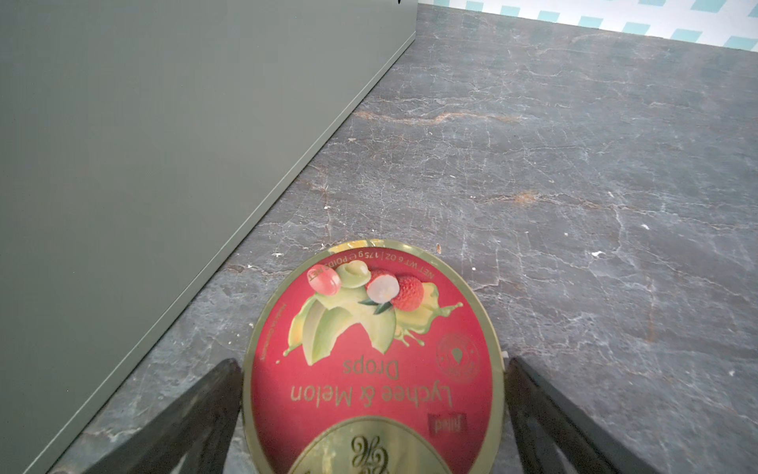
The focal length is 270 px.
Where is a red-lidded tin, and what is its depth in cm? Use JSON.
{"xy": [375, 361], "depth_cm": 9.3}
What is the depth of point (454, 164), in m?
0.223
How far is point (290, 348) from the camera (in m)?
0.096
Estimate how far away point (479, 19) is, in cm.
41.6
